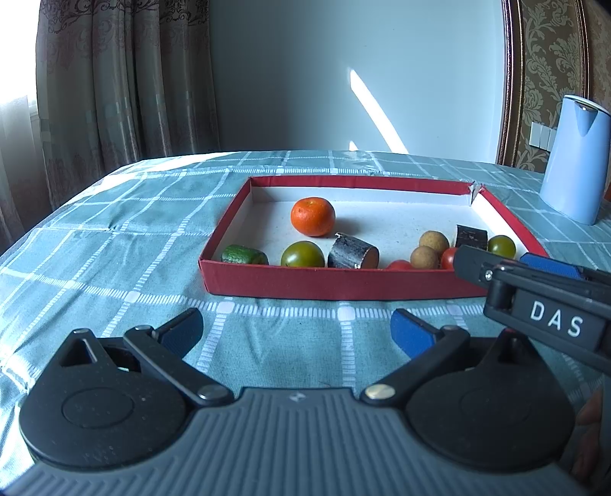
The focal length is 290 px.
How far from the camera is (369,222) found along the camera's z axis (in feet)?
1.034

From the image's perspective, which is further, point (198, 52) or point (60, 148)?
point (198, 52)

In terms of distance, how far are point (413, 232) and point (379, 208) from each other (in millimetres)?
61

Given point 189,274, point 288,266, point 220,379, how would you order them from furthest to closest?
point 189,274, point 288,266, point 220,379

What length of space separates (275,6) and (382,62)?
515 millimetres

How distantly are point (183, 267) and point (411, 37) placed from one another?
3.591 feet

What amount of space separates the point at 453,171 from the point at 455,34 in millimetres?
710

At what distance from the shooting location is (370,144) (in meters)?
1.080

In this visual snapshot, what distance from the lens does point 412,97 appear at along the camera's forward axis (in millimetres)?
919

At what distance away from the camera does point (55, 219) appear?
361mm

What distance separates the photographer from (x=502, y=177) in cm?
50.2

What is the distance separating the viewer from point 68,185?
659 millimetres

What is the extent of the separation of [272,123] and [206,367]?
117.1 cm

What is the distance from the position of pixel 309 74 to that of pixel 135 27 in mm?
711

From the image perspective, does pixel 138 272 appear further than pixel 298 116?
No

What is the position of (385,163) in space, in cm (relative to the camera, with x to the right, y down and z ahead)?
(17.6, -15.7, 53.4)

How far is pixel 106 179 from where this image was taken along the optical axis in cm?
51.6

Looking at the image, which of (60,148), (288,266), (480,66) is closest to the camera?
(288,266)

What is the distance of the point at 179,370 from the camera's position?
6.9 centimetres

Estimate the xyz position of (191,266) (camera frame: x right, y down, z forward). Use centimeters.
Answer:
(-9.8, 2.3, 25.1)

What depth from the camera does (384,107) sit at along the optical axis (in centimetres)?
98.2

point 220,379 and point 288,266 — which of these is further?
point 288,266

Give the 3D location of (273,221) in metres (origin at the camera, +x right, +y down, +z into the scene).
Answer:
(-0.027, -0.024, 0.323)
